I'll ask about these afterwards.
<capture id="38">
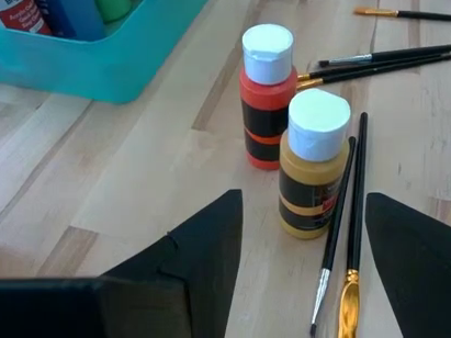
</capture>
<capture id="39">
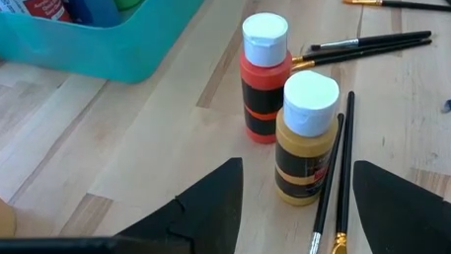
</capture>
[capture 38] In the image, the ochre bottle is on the right.
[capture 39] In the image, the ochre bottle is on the right.
